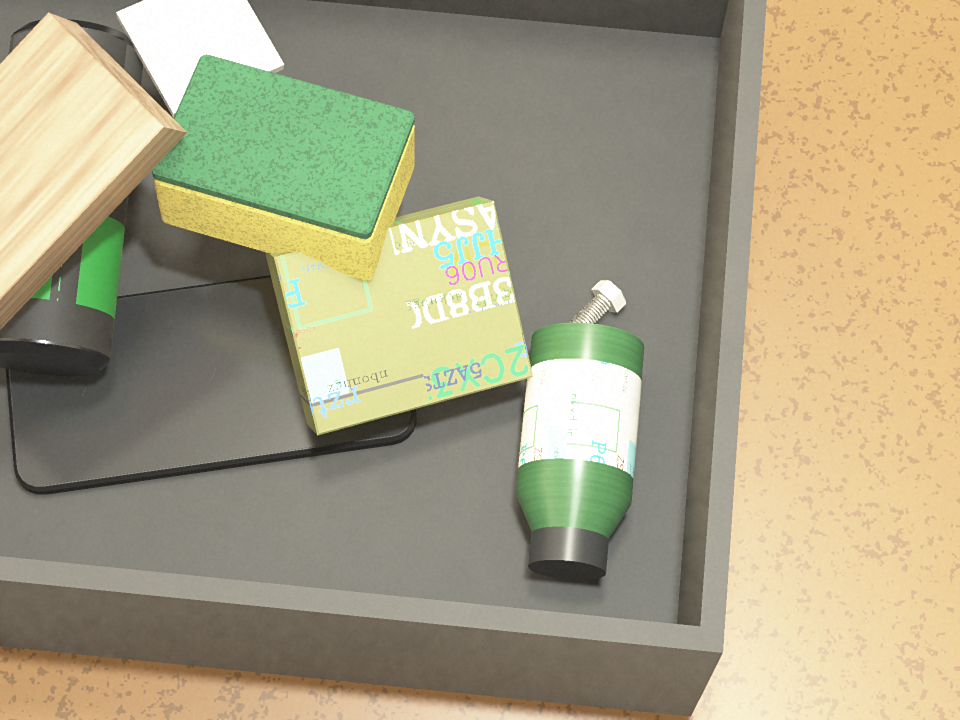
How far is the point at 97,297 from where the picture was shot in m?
0.85

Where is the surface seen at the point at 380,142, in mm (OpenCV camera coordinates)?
(-37, -81, 822)

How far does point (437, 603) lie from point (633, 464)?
5.42 inches

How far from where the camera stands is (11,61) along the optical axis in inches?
30.77

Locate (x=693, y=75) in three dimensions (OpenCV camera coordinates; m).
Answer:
(0.091, -0.121, 0.943)

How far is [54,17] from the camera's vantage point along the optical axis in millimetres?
782

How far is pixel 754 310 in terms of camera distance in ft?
2.99

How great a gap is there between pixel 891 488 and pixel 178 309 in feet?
0.97

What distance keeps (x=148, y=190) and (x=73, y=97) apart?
0.15 meters

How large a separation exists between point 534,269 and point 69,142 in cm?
21.7

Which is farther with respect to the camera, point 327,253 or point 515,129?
point 515,129

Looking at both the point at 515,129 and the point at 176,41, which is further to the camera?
the point at 515,129

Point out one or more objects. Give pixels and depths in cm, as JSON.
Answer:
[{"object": "phone", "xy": [177, 397], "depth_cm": 88.6}, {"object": "bottle", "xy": [578, 445], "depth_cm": 84.1}]

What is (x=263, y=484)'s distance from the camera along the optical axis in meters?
0.88

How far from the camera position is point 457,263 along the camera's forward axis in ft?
2.79

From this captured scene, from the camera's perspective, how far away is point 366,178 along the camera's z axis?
0.81 m

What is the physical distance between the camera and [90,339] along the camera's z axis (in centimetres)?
85.0

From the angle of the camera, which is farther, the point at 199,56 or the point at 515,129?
the point at 515,129
